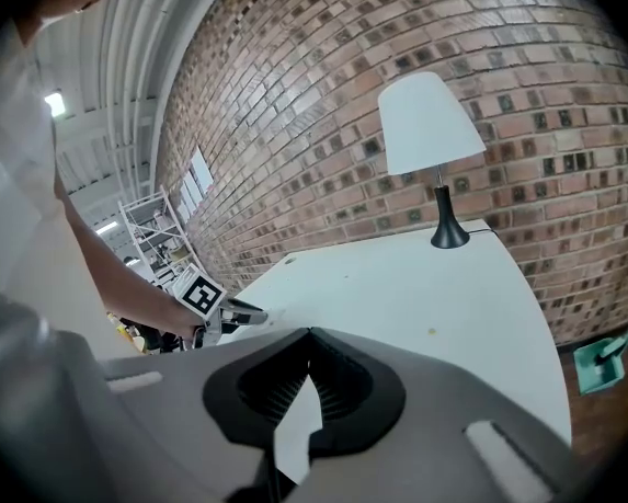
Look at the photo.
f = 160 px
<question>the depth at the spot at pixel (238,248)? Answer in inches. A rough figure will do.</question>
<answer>46 inches</answer>
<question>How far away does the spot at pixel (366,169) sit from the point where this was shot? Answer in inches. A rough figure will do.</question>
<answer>19 inches</answer>
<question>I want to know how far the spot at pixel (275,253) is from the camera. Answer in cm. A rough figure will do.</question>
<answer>94 centimetres</answer>
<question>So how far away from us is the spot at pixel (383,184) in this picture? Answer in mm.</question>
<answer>472 millimetres</answer>
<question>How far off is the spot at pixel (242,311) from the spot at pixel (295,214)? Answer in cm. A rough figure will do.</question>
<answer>51 centimetres</answer>
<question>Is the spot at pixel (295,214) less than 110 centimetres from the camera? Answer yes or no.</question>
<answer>yes</answer>
